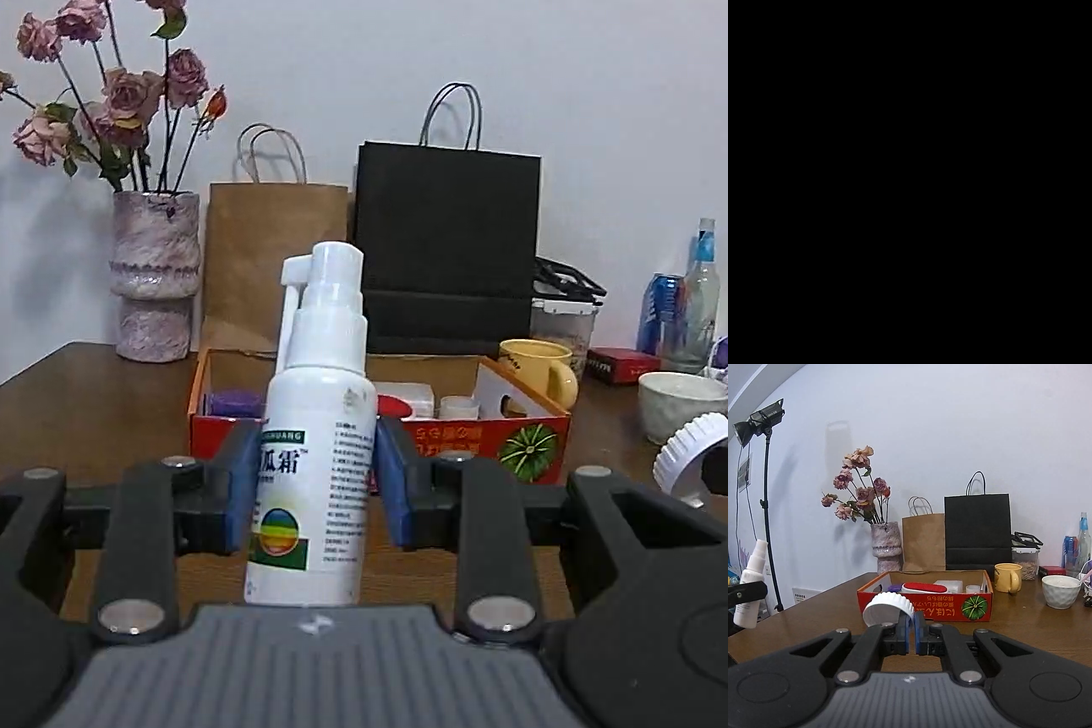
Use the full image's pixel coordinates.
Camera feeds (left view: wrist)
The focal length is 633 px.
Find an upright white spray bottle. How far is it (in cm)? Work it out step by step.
Position in the image: (314, 457)
Edge pixels: (263, 419), (375, 431)
Span in pixels = √((375 − 263)² + (431 − 419)²) = 113 px
Real span ≈ 2.5 cm
Distance from the camera = focal length × real span / span in pixels = 633 × 2.5 / 113 = 14.0 cm
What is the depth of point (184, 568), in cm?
37.4
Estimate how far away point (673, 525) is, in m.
0.078
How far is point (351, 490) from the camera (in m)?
0.131
